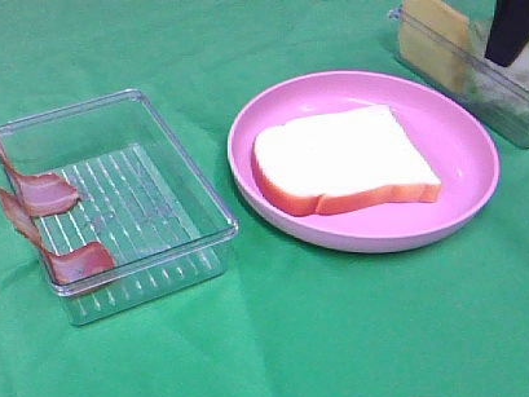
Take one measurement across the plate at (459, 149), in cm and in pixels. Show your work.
Actual size ≈ 20.8 cm
Opposite edges: (229, 161), (498, 161)
Size in the image = 498 − 229 = 269 px
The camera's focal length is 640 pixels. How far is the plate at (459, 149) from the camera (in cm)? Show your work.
Depth = focal length × actual size ÷ size in the image = 640 × 20.8 ÷ 269 = 49.5 cm
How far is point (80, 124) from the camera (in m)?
0.543
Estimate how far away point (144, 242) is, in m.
0.494
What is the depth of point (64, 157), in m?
0.555
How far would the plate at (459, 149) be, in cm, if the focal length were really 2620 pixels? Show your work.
Depth = focal length × actual size ÷ size in the image = 2620 × 20.8 ÷ 269 = 202.6 cm
